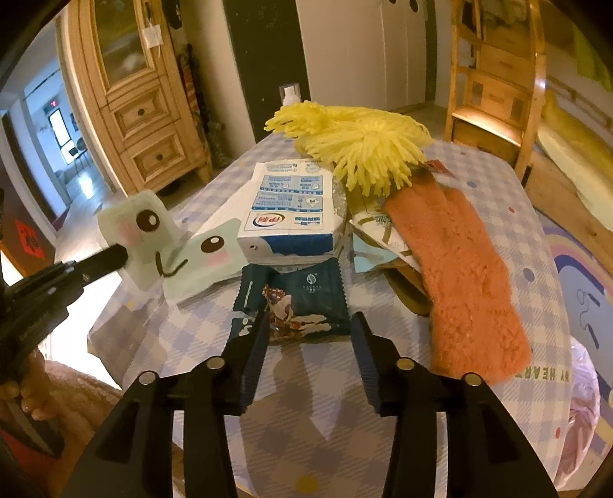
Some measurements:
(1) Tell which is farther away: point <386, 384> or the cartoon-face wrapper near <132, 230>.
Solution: Given point <386, 384> and the cartoon-face wrapper near <132, 230>, the farther one from the lens is the cartoon-face wrapper near <132, 230>.
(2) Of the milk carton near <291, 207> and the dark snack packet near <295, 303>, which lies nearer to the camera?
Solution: Between the milk carton near <291, 207> and the dark snack packet near <295, 303>, the one closer to the camera is the dark snack packet.
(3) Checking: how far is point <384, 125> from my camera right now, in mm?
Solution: The distance from the camera to point <384, 125> is 136 mm.
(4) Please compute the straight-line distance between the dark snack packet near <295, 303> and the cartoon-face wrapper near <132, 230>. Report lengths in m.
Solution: The real-world distance between the dark snack packet near <295, 303> and the cartoon-face wrapper near <132, 230> is approximately 0.136 m.
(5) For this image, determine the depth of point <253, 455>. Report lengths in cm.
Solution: The camera sees point <253, 455> at a depth of 9.6 cm.
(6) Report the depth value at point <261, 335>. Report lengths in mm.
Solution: The range from the camera to point <261, 335> is 100 mm.
